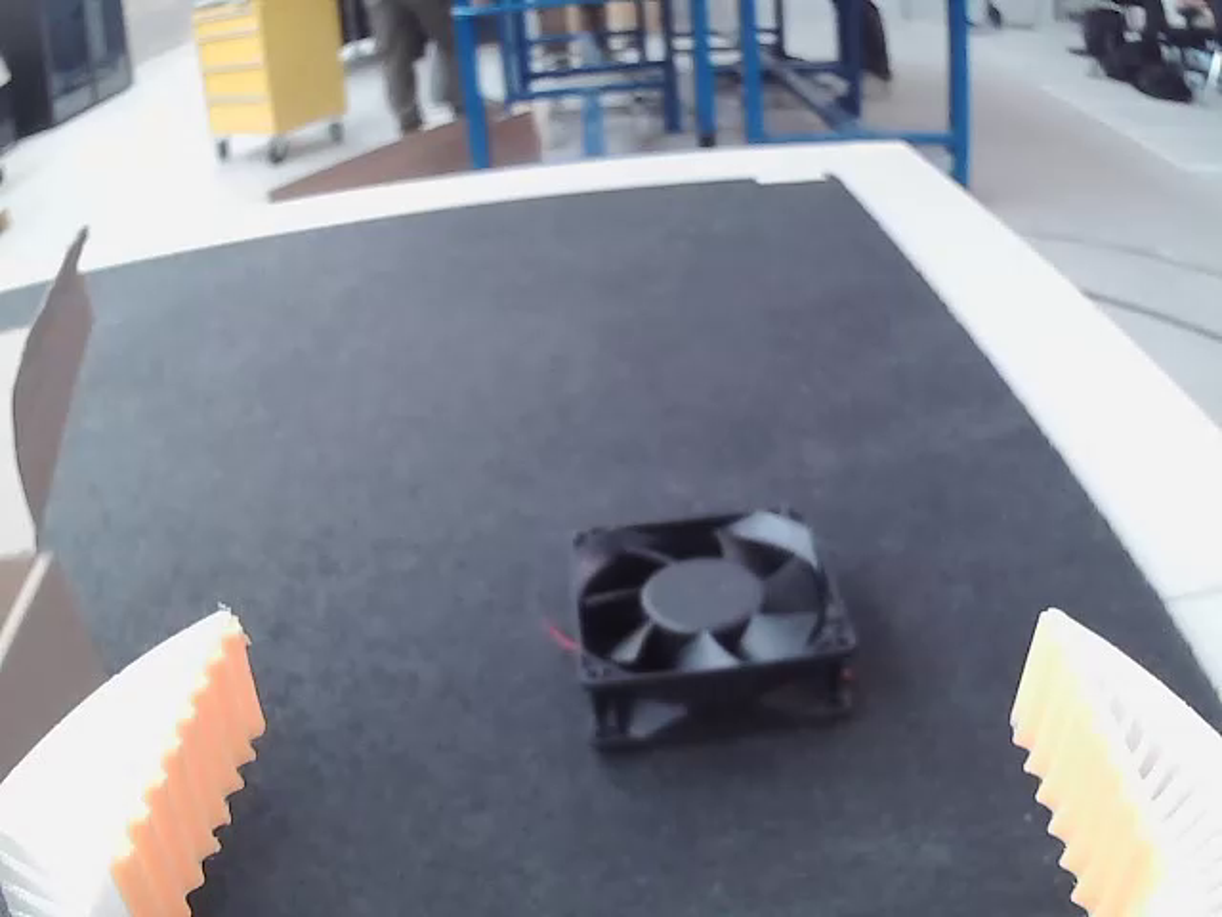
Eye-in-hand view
Operator: Would a 20 centimetres slot accommodate the fan widthwise?
Robot: yes
Operator: depth of the fan
(Unit: centimeters) Roughly is fine.
Robot: 36 centimetres
